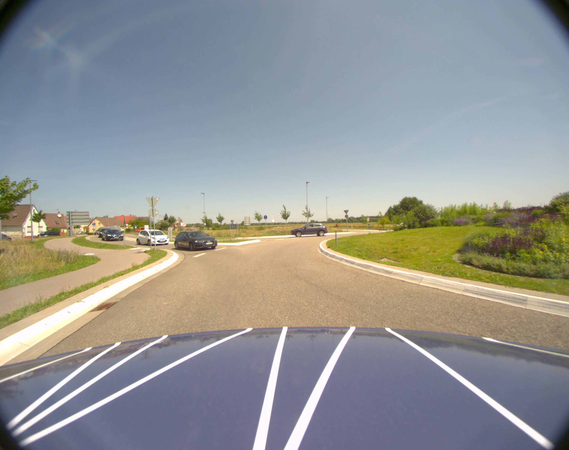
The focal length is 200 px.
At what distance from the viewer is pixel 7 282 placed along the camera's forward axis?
270 inches

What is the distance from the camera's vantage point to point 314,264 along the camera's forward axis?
8.23 meters

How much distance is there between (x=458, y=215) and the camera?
541 inches

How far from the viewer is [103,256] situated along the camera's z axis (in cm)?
1424

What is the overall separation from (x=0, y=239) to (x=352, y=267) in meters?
51.7

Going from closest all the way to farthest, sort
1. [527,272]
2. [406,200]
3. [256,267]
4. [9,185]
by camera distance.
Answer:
[527,272]
[256,267]
[9,185]
[406,200]

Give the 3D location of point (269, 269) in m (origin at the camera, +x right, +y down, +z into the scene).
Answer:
(-0.62, 1.61, 7.59)

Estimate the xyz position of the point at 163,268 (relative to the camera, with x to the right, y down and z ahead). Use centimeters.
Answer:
(-517, 173, 846)

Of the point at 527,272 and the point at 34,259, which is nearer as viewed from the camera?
the point at 527,272

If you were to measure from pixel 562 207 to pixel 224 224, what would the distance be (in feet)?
240

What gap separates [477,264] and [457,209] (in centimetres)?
1228

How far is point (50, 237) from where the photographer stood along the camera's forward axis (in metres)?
34.7

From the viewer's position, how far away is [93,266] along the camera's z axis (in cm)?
1034

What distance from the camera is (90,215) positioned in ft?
150

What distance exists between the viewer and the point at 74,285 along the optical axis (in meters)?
6.69

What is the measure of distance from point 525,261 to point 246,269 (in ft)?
25.9

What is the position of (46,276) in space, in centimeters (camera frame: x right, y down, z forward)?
(-961, 197, 803)

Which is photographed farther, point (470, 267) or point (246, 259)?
point (246, 259)

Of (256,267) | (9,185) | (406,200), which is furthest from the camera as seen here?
(406,200)

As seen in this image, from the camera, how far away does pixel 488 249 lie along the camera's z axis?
5.83 meters

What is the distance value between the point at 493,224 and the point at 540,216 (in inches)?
60.2

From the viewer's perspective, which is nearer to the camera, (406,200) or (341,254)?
(341,254)

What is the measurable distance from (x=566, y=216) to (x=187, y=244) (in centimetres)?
1873
